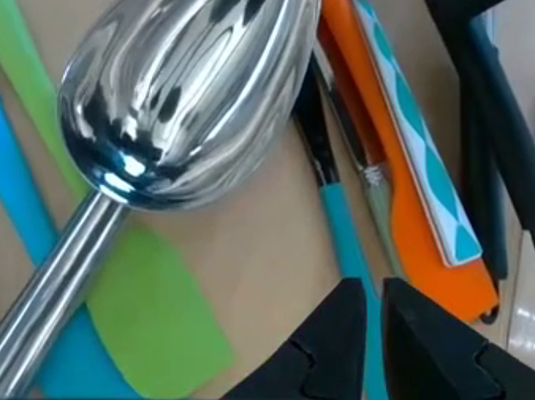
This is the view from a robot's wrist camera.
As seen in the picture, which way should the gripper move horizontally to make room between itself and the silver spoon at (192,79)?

right

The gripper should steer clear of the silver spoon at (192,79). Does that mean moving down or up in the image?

down

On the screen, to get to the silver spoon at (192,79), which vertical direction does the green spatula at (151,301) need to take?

up

